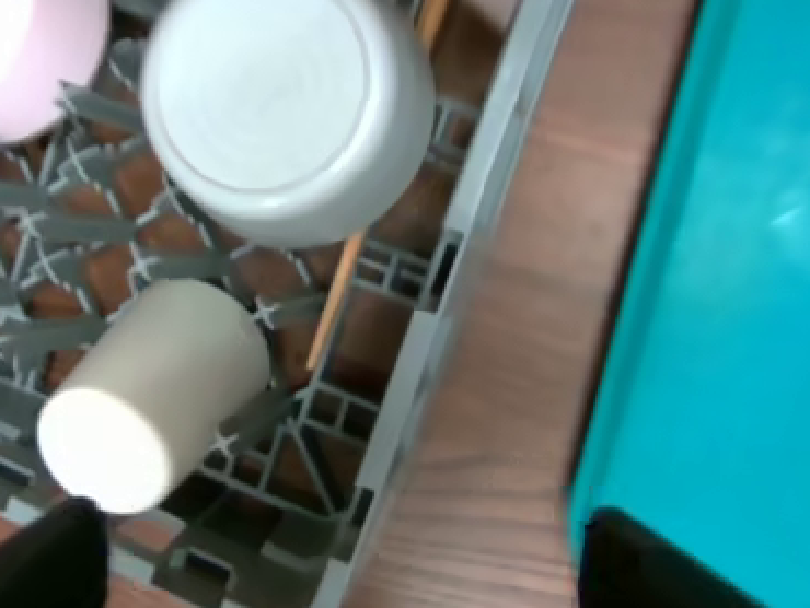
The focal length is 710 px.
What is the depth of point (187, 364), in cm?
28.2
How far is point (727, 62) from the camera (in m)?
0.310
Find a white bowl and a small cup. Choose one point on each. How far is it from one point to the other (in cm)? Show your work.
White bowl: at (285, 99), depth ≈ 25.5 cm
Small cup: at (152, 405), depth ≈ 26.2 cm
Offset across the image ≈ 12.2 cm
Depth offset = 26.2 − 25.5 = 0.7 cm
Straight-line distance = √(offset across the image² + depth offset²) = √(12.2² + 0.7²) = 12.2 cm
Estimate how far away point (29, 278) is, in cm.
37.3
